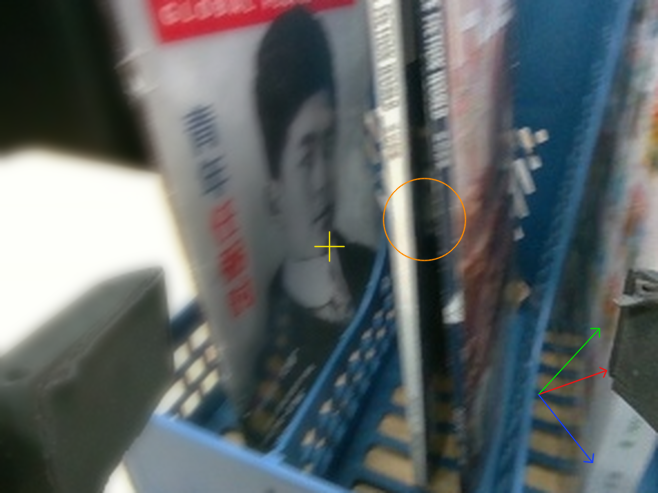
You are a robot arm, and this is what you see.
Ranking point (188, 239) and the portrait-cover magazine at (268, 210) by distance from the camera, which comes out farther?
portrait-cover magazine at (268, 210)

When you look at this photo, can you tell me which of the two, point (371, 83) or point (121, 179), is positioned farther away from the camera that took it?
point (121, 179)

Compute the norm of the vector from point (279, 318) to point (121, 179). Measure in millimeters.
401

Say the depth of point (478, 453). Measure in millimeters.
240

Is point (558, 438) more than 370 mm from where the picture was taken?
No.

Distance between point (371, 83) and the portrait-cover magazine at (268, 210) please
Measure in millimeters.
159

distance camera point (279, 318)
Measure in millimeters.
265

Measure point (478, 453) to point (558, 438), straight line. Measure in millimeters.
58

